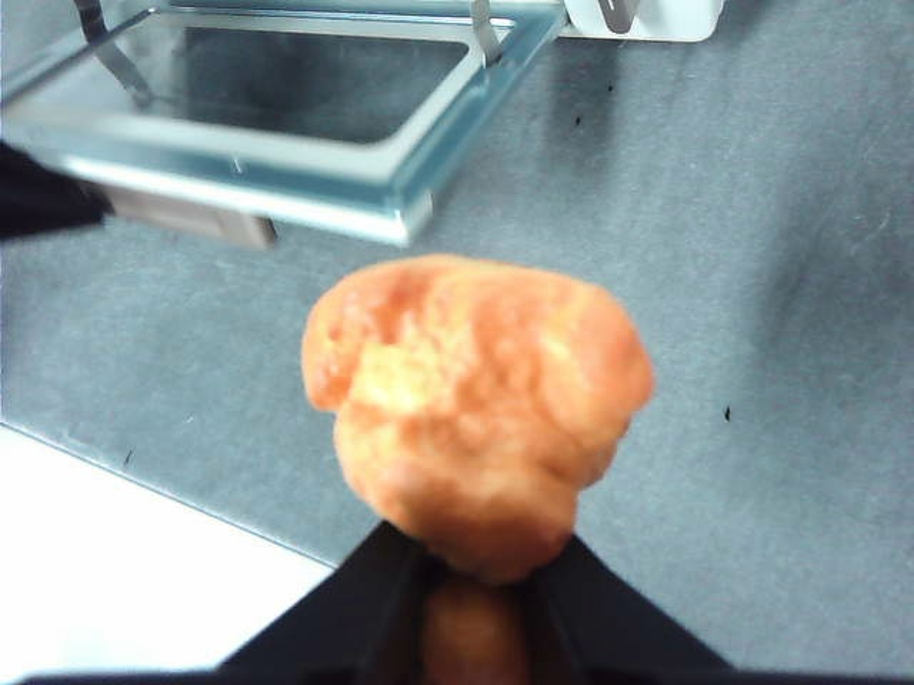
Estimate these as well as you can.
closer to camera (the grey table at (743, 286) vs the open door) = open door
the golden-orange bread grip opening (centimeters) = 5
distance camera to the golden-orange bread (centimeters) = 9
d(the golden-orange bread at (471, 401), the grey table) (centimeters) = 24
